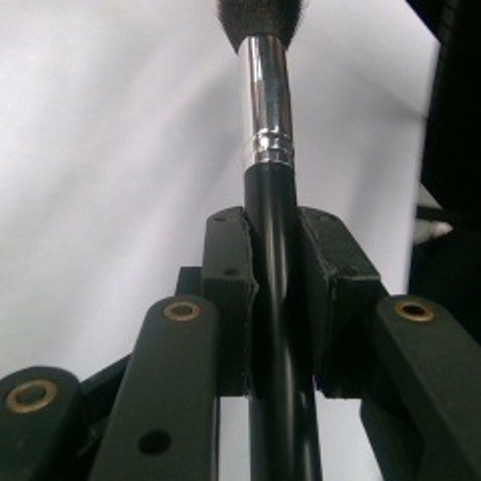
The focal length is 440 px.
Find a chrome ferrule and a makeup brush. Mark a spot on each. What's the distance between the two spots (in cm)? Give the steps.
Chrome ferrule: at (269, 137), depth: about 9.7 cm
Makeup brush: at (259, 23), depth: about 11.6 cm
Gap in the image plane: about 3.6 cm
Depth gap = 11.6 - 9.7 = 1.9 cm
Total distance = sqrt(gap in the image plane^2 + depth gap^2) = sqrt(3.6^2 + 1.9^2) = 4.1 cm
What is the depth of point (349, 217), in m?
0.231
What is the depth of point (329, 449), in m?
0.167
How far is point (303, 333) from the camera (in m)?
0.084
